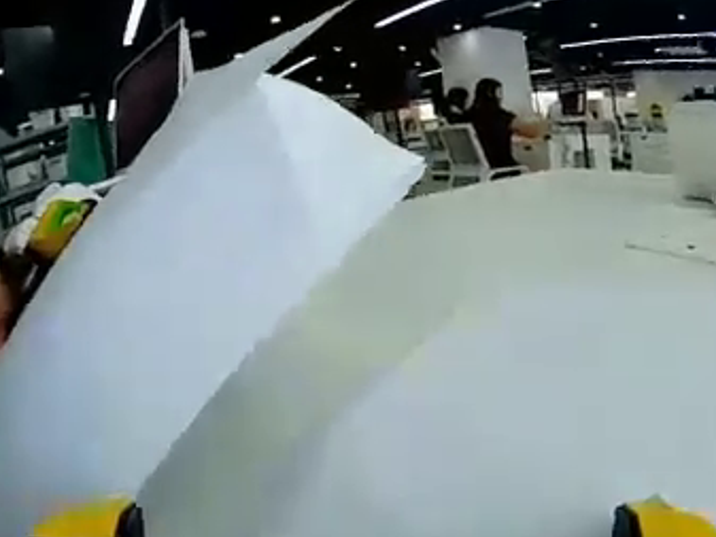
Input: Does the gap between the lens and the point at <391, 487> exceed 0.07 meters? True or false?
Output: True
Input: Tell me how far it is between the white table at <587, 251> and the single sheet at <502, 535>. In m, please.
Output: 0.306 meters
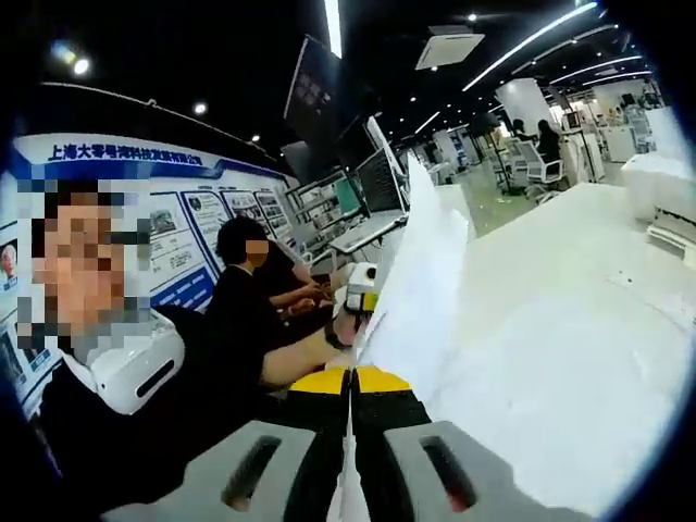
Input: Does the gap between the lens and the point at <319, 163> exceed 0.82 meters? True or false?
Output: True
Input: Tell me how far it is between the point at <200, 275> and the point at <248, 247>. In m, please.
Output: 1.017 meters
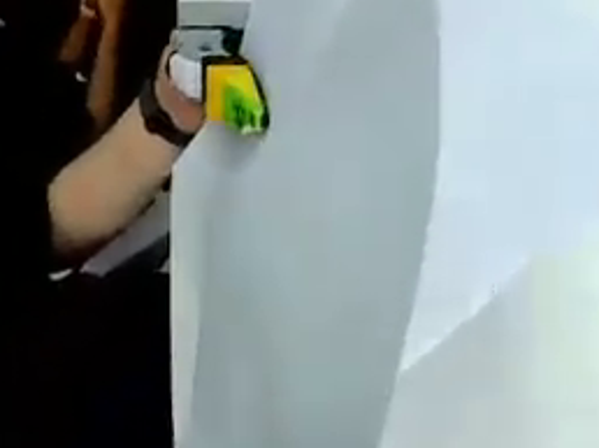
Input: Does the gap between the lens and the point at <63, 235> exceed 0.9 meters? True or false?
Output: False
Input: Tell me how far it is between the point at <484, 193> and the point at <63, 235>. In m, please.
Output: 0.414 meters
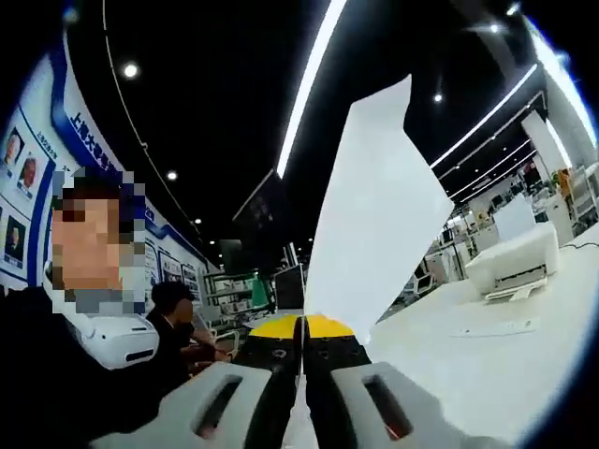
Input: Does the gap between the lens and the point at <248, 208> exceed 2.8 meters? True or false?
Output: False
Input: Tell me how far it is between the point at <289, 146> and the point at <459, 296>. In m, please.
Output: 2.158 meters
